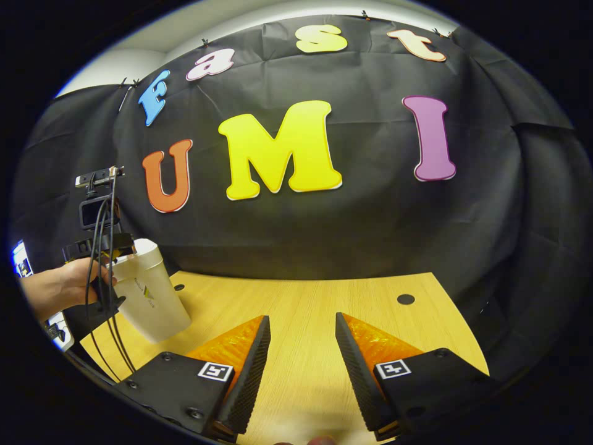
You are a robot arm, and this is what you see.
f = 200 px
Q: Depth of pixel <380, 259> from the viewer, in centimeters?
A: 61.5 cm
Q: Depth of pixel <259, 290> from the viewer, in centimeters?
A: 66.5 cm
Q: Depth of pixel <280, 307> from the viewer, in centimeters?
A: 56.1 cm
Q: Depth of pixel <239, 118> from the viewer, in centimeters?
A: 54.1 cm
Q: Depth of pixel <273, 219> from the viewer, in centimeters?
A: 61.1 cm
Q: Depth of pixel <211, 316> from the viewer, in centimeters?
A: 52.1 cm
